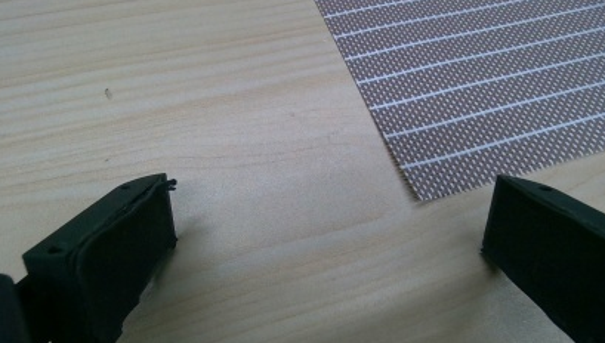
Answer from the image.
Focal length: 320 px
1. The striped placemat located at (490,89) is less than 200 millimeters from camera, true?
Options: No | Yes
Yes
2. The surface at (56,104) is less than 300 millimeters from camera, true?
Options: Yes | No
Yes
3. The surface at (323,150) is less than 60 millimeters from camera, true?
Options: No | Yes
No
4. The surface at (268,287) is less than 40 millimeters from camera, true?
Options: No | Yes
No
